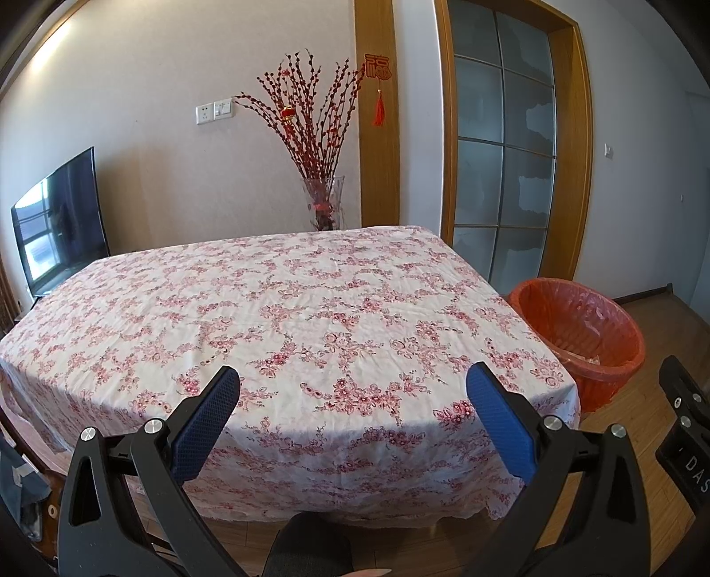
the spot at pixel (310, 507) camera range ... 32.4 cm
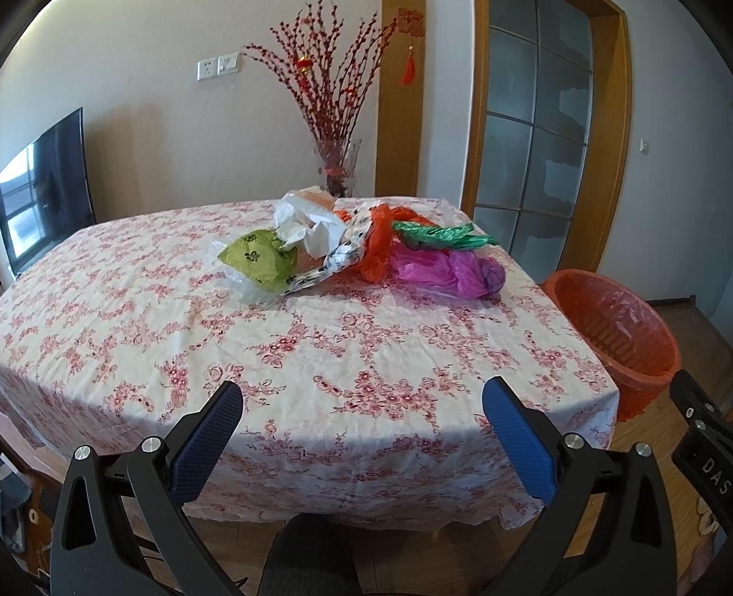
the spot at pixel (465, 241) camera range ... 29.6 cm
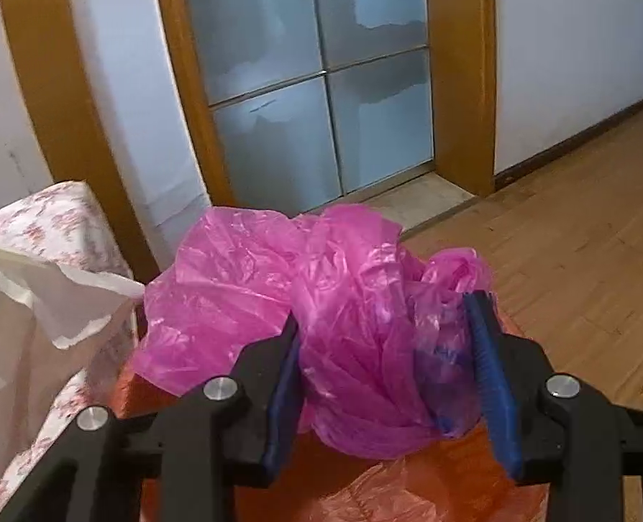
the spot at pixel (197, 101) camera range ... 96.1 cm
